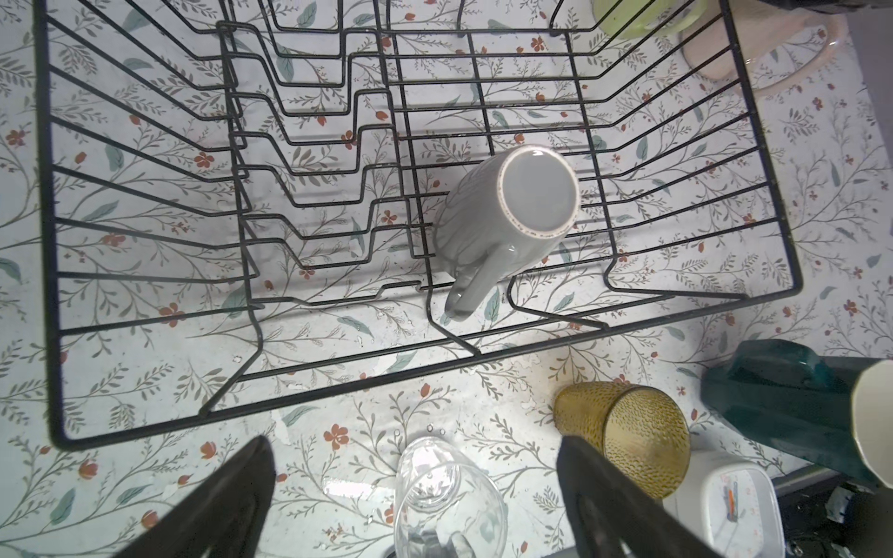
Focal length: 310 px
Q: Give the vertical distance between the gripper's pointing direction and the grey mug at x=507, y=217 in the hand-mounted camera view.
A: Up 3.7 cm.
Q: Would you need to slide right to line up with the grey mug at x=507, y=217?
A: Yes.
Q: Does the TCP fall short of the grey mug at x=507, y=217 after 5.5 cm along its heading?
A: Yes.
